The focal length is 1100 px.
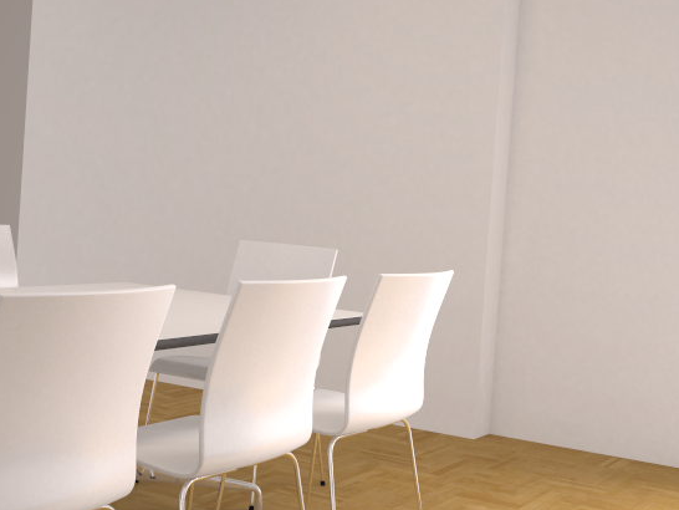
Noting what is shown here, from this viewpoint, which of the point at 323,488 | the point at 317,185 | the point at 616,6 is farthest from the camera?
the point at 317,185

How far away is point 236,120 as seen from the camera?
6123 mm

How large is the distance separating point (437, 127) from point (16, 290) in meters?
2.34

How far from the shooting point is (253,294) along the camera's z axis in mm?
2589

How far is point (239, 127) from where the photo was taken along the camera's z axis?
6114 mm

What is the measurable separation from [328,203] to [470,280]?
91 cm

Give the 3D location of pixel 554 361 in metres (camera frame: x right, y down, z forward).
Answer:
(1.05, 0.52, 5.36)

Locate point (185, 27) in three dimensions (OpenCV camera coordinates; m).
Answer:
(-0.88, -1.30, 6.31)

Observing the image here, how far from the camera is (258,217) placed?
605 centimetres

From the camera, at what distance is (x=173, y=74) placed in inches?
250

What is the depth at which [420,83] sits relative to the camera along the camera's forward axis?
5.52 meters

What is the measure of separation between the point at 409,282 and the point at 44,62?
14.5 ft

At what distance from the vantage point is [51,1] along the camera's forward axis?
6.86 m

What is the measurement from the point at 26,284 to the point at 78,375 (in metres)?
5.03

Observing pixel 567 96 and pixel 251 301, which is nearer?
pixel 251 301

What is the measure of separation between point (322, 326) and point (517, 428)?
2.78 meters

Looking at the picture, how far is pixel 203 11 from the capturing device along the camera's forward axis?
6241mm

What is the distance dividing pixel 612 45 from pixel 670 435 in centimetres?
185

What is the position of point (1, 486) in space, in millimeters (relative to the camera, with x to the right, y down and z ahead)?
(-625, 429, 2079)

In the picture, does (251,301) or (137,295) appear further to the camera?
(251,301)

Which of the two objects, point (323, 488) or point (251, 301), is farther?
point (323, 488)

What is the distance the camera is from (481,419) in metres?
5.45

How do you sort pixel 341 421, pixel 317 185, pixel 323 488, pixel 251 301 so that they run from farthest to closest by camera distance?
pixel 317 185 > pixel 323 488 > pixel 341 421 > pixel 251 301
